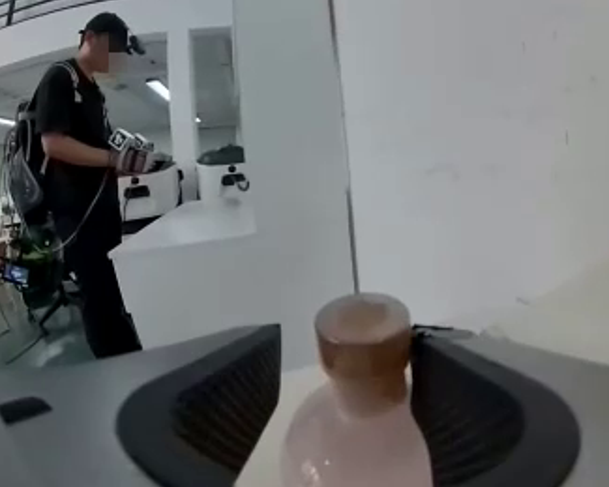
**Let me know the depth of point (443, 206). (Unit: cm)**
Roughly 32.9 centimeters.

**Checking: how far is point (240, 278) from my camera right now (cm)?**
Looks like 69.8 centimeters.

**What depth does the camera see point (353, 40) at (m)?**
I'd estimate 0.485 meters.

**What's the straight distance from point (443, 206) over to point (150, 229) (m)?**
It comes to 0.848 meters.

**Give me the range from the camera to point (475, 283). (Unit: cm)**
Roughly 29.2 centimeters from the viewpoint.

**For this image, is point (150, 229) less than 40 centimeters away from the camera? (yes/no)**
No.

